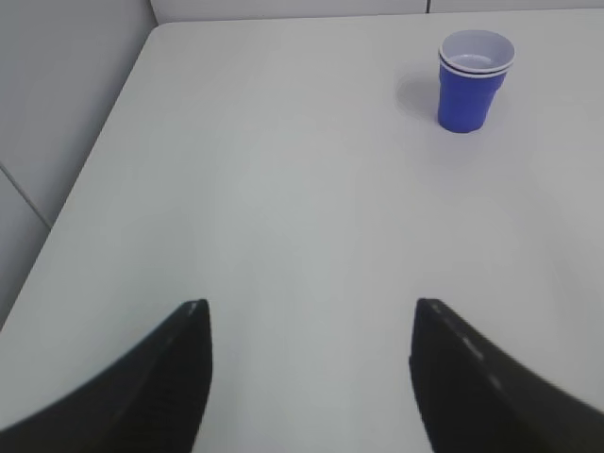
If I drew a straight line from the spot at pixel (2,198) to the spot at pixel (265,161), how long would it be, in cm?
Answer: 25.0
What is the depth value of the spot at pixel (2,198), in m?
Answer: 0.428
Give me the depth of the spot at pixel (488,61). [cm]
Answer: 47.9
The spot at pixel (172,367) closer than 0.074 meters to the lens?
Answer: No.
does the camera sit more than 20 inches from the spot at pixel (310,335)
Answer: No.
